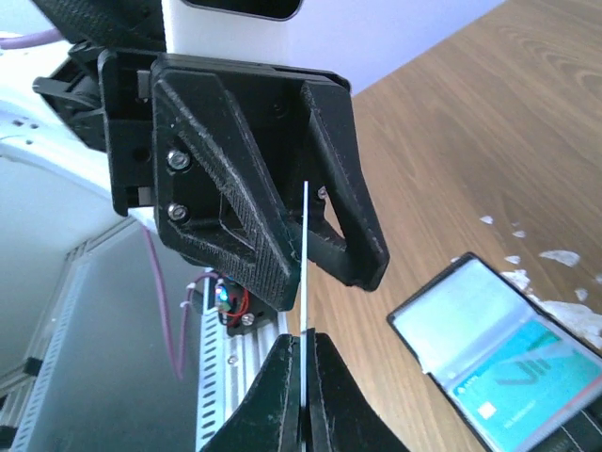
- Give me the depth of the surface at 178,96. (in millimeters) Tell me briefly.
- Estimated at 109 mm.
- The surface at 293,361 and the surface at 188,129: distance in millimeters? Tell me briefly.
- The distance is about 73 mm.
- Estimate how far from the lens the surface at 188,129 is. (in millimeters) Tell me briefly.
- About 110 mm from the camera.
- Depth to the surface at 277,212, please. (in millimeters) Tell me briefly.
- 98 mm or so.
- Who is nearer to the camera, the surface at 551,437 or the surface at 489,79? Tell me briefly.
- Pretty sure it's the surface at 551,437.
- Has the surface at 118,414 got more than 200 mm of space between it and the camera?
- Yes
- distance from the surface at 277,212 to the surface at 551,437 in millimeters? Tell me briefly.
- I'd say 260 mm.
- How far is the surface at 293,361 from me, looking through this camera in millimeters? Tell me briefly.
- About 78 mm.
